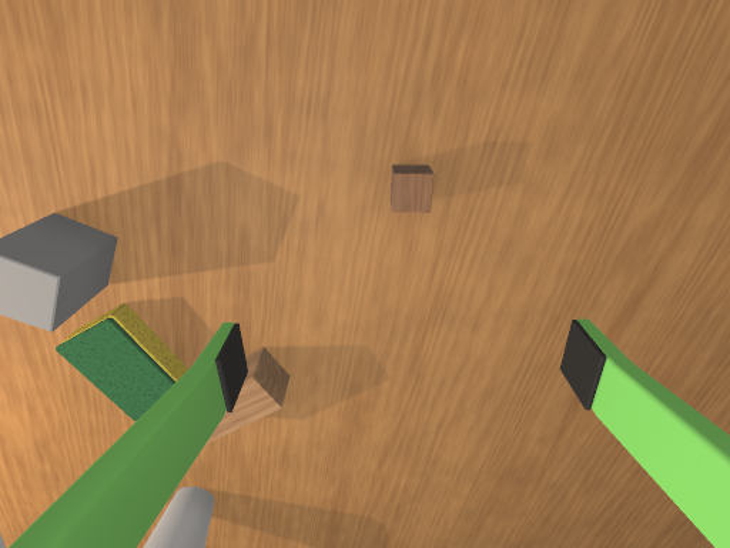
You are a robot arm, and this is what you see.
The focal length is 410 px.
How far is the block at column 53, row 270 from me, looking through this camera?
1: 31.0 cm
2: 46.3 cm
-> 1
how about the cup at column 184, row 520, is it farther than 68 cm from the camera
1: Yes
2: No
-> 2
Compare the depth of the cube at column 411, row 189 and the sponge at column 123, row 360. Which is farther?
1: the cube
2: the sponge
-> 2
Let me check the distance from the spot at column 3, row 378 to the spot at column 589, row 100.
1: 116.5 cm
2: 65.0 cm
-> 2
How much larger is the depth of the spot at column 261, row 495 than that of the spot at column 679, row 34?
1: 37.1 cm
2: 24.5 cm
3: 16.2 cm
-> 2
